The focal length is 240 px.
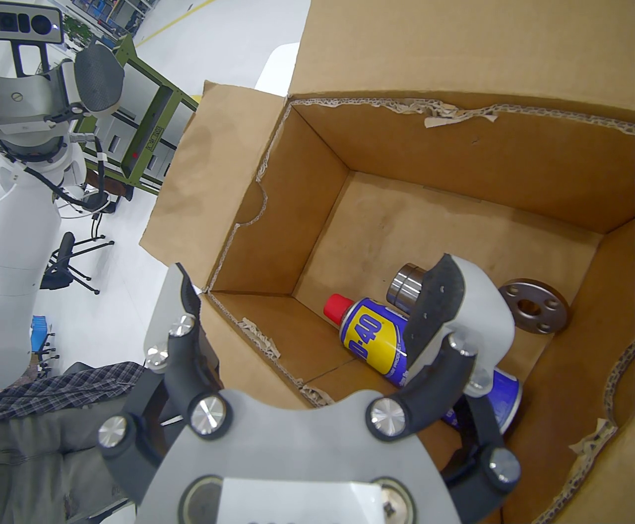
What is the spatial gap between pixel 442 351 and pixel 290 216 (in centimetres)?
24.9

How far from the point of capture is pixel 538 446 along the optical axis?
13.0 cm

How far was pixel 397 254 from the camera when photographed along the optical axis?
30.0 cm

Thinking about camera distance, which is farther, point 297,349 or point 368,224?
point 368,224

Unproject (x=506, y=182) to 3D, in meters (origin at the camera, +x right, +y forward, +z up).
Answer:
(0.174, 0.197, 0.063)

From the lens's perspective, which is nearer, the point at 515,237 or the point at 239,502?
the point at 239,502

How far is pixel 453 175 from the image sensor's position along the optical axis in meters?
0.231

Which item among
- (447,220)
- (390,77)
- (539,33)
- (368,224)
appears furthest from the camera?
(368,224)

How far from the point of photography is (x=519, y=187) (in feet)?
0.639

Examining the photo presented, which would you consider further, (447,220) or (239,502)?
(447,220)

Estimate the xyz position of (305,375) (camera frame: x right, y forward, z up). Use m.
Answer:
(-0.003, 0.189, -0.097)

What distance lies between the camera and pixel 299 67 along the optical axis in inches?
8.69

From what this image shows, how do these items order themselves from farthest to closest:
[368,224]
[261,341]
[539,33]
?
1. [368,224]
2. [261,341]
3. [539,33]

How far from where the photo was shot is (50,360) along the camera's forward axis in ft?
8.425

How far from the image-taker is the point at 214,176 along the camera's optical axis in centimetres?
25.8

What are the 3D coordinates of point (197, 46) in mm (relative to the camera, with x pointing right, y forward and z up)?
(-1092, 2207, 2043)

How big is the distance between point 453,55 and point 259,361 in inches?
10.05

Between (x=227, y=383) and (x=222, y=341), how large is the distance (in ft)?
0.118

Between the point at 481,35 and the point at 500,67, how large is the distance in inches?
0.99

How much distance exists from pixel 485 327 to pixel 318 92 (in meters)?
0.220

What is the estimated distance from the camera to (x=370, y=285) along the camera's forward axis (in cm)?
31.3

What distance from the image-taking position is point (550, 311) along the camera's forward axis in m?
0.186

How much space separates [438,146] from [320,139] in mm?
135
